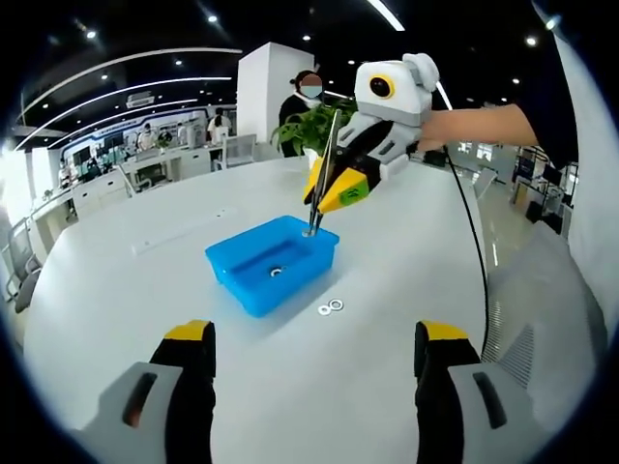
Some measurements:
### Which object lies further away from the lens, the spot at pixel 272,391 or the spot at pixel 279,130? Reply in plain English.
The spot at pixel 279,130 is more distant.

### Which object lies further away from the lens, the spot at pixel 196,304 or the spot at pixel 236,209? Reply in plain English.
The spot at pixel 236,209 is more distant.

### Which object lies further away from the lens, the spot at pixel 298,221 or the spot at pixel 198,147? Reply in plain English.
The spot at pixel 198,147 is more distant.

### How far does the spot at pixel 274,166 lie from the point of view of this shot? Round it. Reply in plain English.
It's about 105 centimeters away.

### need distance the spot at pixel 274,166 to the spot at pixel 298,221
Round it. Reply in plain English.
Roughly 80 centimeters in a straight line.

